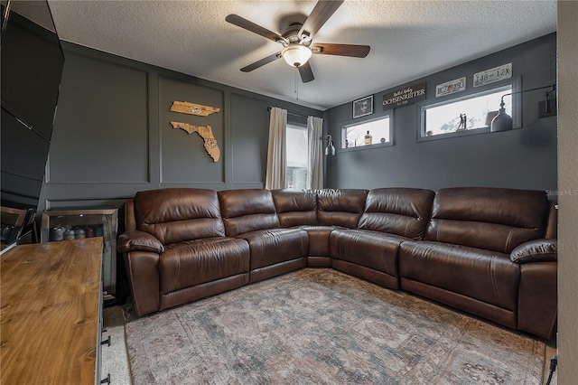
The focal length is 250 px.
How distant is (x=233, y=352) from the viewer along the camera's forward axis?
1.60m

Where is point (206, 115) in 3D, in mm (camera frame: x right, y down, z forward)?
(-1183, -1105, 3516)

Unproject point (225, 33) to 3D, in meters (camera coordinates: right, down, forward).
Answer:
(-0.62, -1.55, 2.40)

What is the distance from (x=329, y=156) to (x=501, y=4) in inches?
124

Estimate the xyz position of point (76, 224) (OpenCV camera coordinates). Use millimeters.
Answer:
(-2062, 311, 2381)

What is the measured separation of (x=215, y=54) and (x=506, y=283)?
3.47 m

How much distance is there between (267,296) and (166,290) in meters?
0.91

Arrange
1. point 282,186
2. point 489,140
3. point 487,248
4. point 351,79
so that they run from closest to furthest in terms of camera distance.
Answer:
point 487,248, point 489,140, point 351,79, point 282,186

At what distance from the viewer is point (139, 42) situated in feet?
8.35

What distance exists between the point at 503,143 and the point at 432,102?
1000mm

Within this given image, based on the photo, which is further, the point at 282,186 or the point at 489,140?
the point at 282,186

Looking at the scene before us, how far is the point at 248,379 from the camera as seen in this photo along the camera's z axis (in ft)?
4.55

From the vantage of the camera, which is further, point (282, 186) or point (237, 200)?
point (282, 186)

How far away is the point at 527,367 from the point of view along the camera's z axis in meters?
1.46

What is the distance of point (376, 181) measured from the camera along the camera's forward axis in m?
4.05

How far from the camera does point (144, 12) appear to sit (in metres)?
2.08

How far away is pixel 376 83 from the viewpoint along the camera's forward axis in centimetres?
367

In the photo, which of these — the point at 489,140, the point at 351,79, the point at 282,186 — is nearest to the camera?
the point at 489,140

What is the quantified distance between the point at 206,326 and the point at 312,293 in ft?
3.45

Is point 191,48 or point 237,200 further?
point 237,200

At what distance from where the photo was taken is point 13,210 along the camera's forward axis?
1254 millimetres

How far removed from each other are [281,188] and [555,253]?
326 cm

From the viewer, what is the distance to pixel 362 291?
2.52 metres
